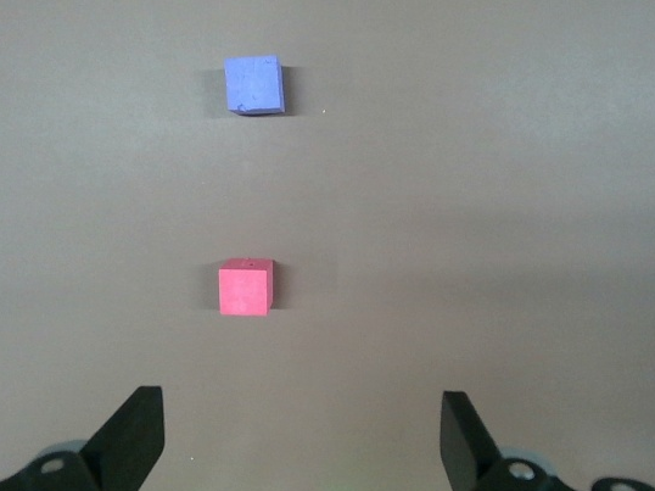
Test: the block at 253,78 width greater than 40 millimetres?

Yes.

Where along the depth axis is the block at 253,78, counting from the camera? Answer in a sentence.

In camera coordinates, the block at 253,78 has a depth of 542 millimetres.

